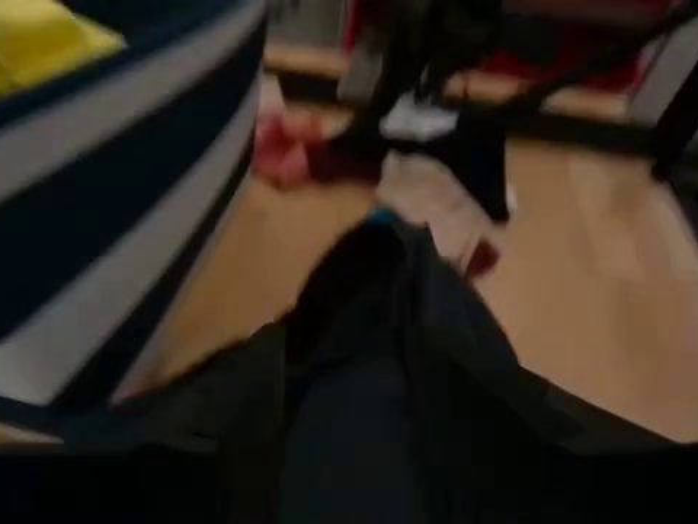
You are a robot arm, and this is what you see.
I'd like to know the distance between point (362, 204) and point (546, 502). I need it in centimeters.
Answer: Approximately 48.3 cm.
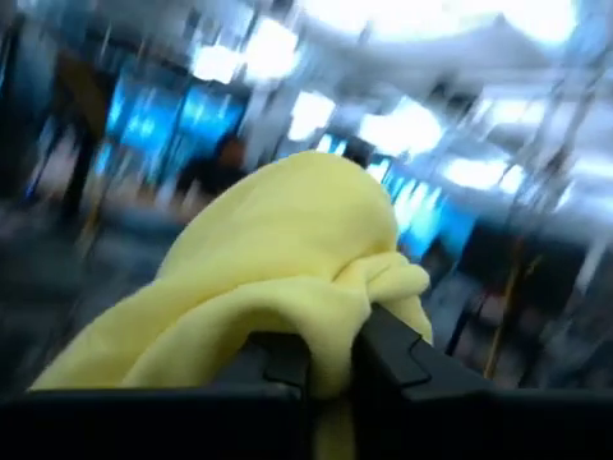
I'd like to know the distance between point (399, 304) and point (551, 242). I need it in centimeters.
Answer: Approximately 366.2 cm.
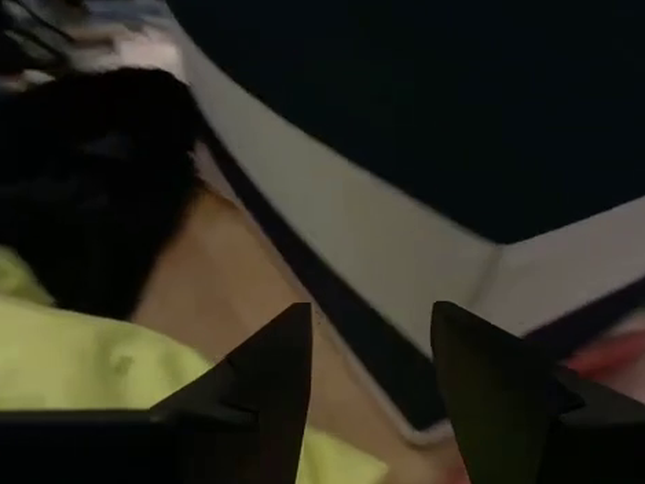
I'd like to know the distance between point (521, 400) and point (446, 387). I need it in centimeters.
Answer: Approximately 3.1 cm.
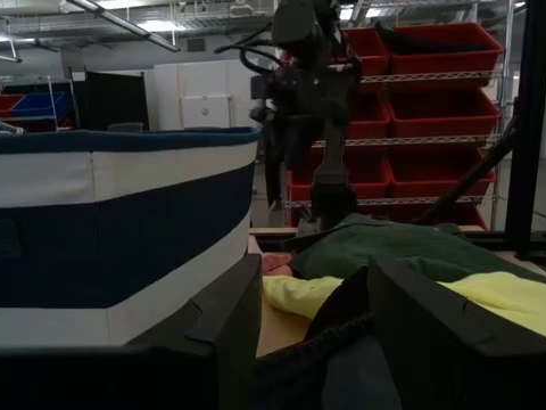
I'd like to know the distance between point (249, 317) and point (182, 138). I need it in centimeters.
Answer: Approximately 13.9 cm.
